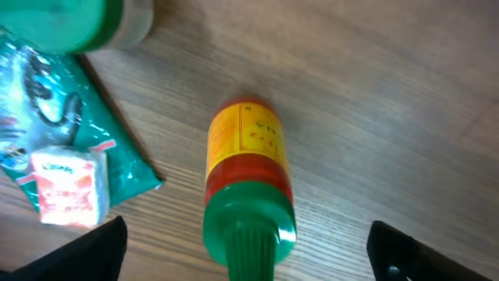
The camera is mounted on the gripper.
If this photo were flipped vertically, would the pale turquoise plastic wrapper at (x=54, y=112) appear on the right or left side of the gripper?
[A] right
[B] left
[B]
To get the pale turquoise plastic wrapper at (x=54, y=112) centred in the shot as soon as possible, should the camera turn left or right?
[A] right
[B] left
[B]
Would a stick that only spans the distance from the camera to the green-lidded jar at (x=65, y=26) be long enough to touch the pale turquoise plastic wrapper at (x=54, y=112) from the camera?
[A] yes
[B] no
[B]
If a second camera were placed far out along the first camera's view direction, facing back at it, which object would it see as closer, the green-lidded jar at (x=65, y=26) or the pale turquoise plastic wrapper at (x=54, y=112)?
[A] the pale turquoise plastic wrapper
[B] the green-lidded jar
[A]
